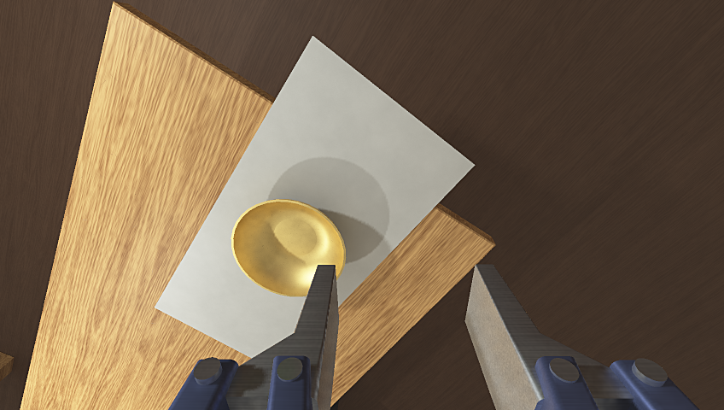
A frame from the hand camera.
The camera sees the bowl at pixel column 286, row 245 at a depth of 49 cm.
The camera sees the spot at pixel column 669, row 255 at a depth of 113 cm.
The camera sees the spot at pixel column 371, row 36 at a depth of 89 cm.
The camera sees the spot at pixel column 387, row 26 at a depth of 88 cm.
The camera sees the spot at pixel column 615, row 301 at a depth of 123 cm.
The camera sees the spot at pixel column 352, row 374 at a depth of 62 cm.
